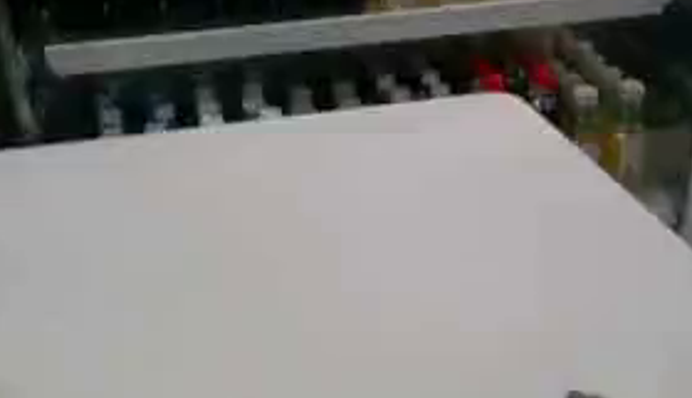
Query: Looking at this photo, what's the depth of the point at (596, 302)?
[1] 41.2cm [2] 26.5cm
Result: 1
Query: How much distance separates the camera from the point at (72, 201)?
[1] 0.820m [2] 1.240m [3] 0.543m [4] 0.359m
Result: 3
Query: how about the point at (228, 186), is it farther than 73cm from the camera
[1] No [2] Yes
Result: 1
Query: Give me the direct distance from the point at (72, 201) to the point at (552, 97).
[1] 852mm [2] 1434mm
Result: 1
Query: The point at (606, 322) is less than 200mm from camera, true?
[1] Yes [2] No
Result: 2
